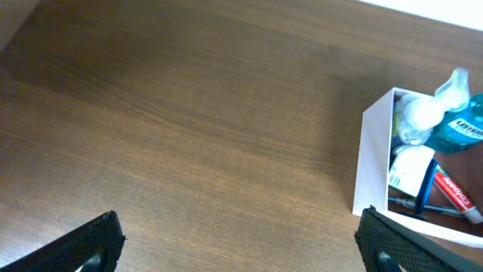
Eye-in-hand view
Does the mouthwash bottle at [458, 131] lie on the left-hand or right-hand side of the gripper?
Right
how far do I still have to push forward to be even with the mouthwash bottle at [458, 131]
26.8 centimeters
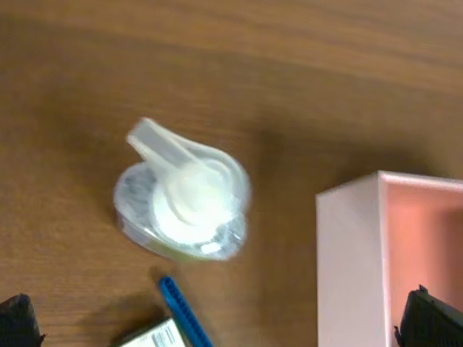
Does the blue comb-like strip at [176, 302] lie on the left-hand or right-hand side of the gripper?
Left
how far do I still have to push forward to be even with the blue comb-like strip at [176, 302]
15.4 centimeters
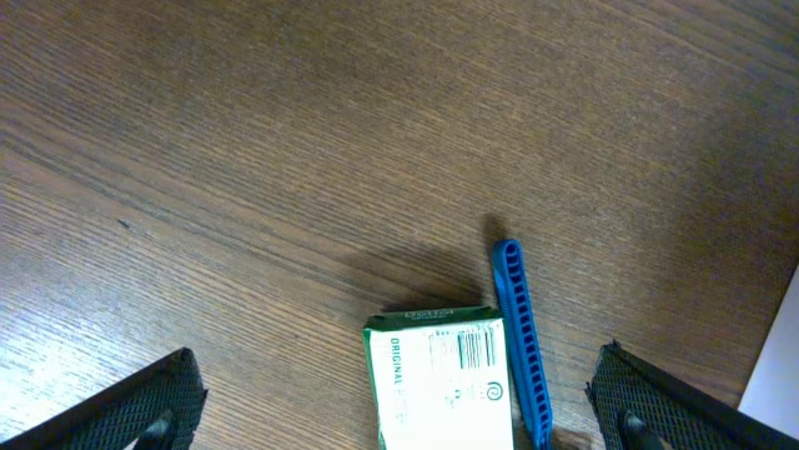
Does the green-and-white Dettol carton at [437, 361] lie on the left-hand or right-hand side of the gripper?
Right
how far do I still have to push forward to be even with the green-and-white Dettol carton
4.6 centimeters
